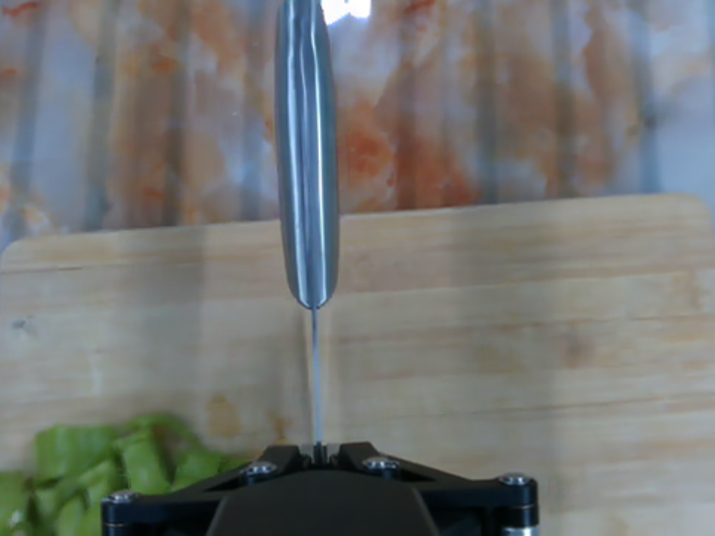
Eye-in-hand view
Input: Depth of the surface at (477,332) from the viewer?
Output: Roughly 31.2 cm from the viewpoint.
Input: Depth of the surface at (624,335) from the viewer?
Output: Roughly 31.2 cm from the viewpoint.
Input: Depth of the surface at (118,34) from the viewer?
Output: Roughly 36.2 cm from the viewpoint.
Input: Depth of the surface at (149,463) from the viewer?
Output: Roughly 28.0 cm from the viewpoint.
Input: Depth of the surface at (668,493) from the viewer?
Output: Roughly 29.8 cm from the viewpoint.
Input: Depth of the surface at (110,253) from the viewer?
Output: Roughly 31.9 cm from the viewpoint.
